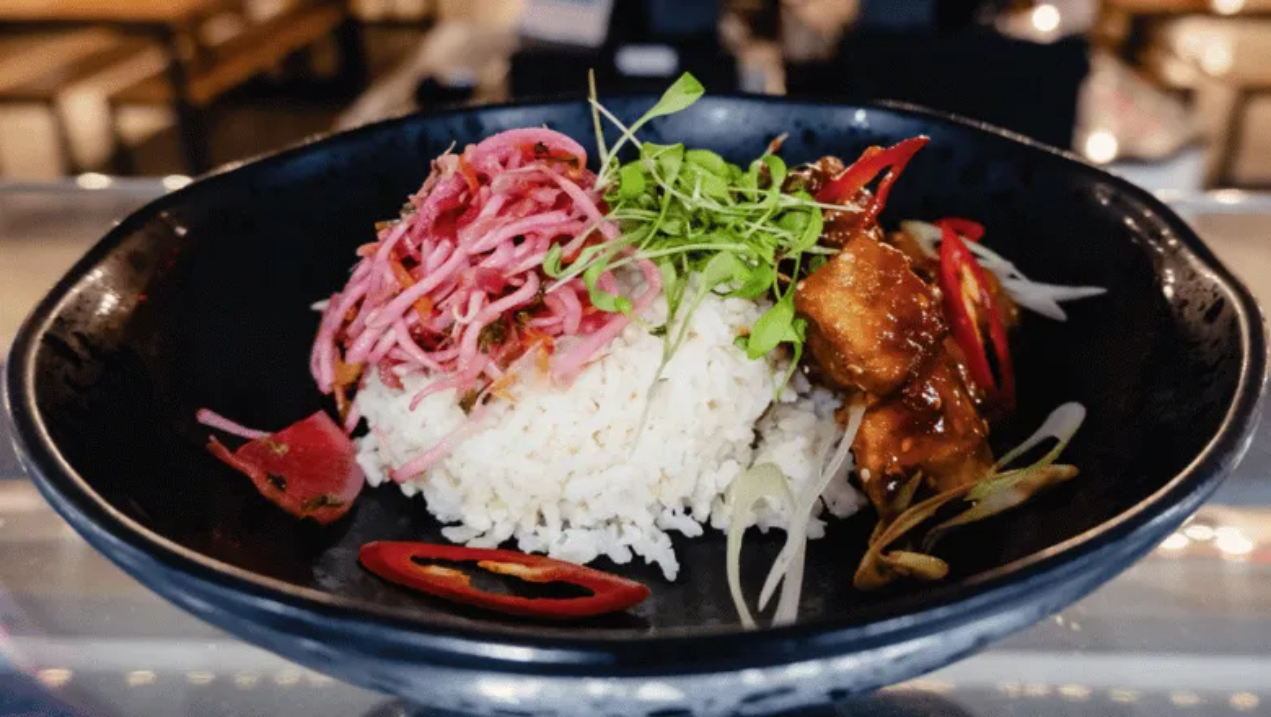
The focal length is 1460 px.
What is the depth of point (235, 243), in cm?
32.5
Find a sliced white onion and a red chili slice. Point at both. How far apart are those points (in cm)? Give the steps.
Sliced white onion: pixel (800, 527), depth ≈ 28.9 cm
Red chili slice: pixel (499, 563), depth ≈ 28.6 cm
Difference in the image plane ≈ 6.0 cm
Depth difference = 28.9 − 28.6 = 0.3 cm
Total distance = √(difference in the image plane² + depth difference²) = √(6.0² + 0.3²) = 6.0 cm
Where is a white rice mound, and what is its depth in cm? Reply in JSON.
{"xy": [592, 450], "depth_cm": 30.7}
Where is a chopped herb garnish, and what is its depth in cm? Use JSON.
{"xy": [701, 230], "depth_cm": 30.9}
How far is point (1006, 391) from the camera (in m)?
0.319
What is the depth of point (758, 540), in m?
0.299
